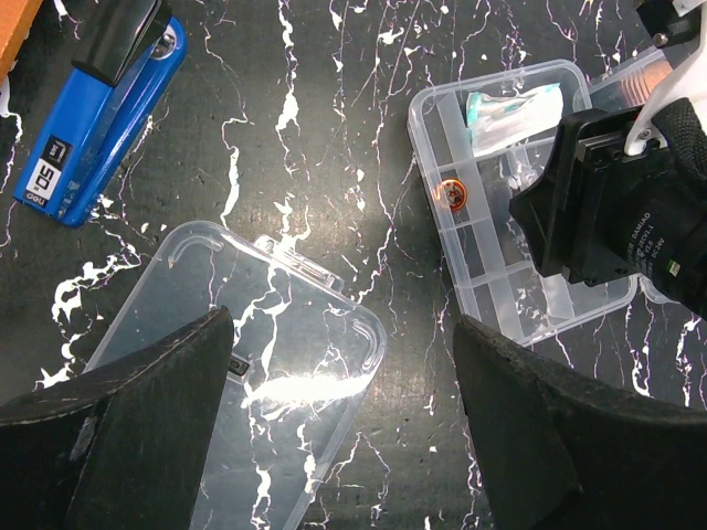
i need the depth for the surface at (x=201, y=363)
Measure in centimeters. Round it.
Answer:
12
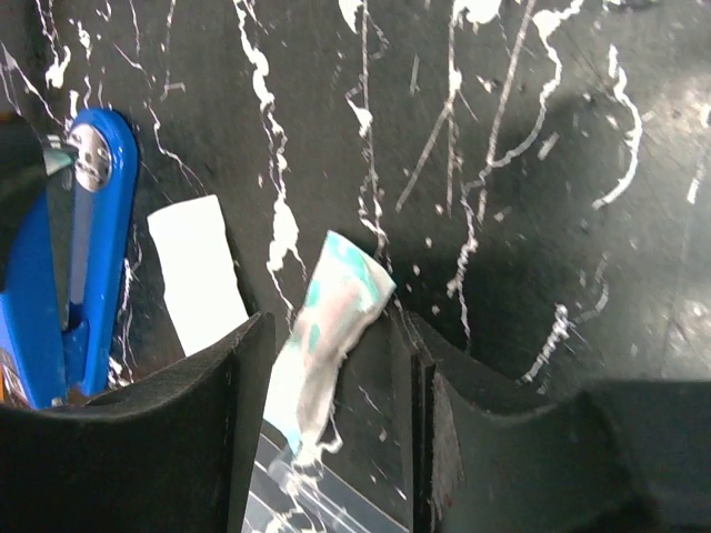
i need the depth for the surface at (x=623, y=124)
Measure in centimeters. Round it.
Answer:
11
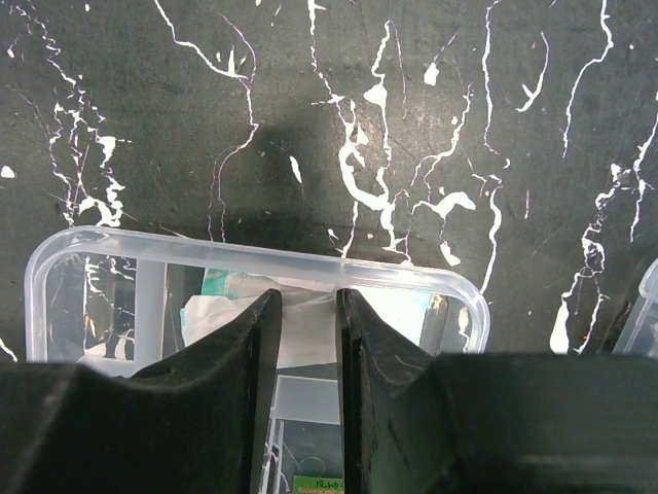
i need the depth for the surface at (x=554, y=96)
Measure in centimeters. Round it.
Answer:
15
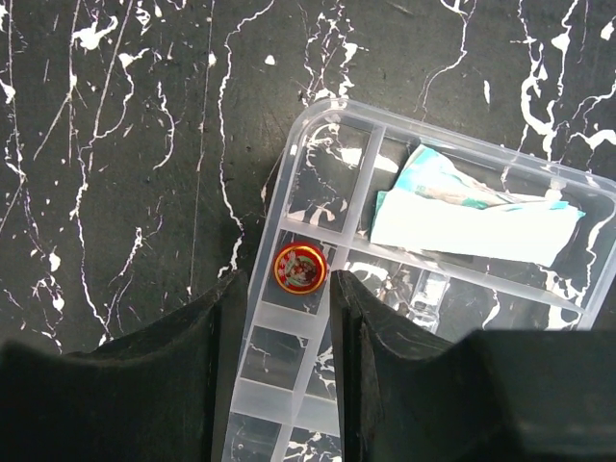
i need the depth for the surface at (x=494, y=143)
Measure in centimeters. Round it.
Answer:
18
